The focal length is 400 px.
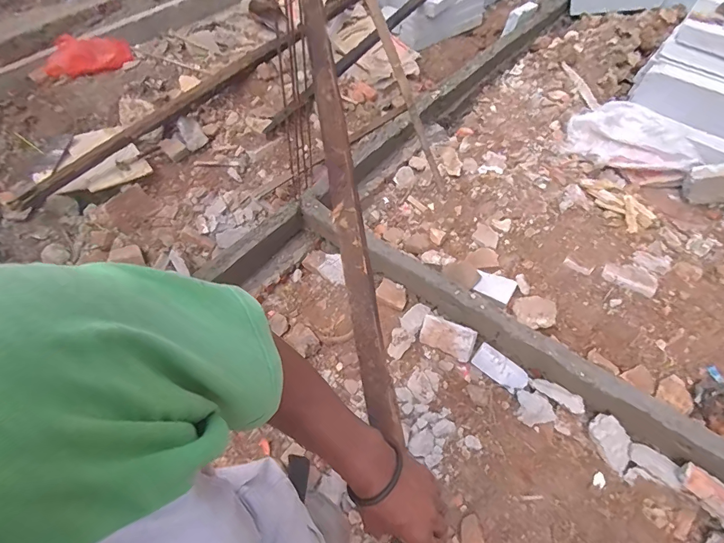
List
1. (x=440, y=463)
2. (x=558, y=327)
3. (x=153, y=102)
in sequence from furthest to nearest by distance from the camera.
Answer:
(x=153, y=102) → (x=558, y=327) → (x=440, y=463)

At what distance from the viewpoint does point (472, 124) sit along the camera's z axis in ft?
7.141

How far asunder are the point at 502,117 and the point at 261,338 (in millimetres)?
2245

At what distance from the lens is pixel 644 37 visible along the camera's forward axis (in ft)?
6.984

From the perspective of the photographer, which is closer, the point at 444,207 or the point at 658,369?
the point at 658,369

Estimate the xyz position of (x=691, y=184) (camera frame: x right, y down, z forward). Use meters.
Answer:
(1.433, -0.376, 1.726)

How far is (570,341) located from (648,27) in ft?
5.984

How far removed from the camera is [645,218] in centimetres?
164.5

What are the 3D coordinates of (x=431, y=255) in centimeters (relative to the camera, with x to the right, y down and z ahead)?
(28.2, -6.6, 162.1)

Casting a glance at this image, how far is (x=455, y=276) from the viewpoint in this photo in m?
1.599

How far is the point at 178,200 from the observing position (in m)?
1.810

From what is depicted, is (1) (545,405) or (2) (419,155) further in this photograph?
(2) (419,155)

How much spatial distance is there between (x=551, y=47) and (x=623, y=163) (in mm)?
973

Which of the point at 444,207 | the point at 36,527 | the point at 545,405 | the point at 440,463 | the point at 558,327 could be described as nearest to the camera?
the point at 36,527

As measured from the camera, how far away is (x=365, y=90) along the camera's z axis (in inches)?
92.54

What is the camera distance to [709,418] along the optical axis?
1284mm

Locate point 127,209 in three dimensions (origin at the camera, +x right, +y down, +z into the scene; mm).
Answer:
(-1032, -272, 1750)

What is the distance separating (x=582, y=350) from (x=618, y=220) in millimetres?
608

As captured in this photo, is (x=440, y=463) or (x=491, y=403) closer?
(x=440, y=463)

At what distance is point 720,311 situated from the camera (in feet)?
4.631

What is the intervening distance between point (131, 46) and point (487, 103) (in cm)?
203.0

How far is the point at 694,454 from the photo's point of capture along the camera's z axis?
4.024ft

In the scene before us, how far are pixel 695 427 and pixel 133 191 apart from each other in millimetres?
2284
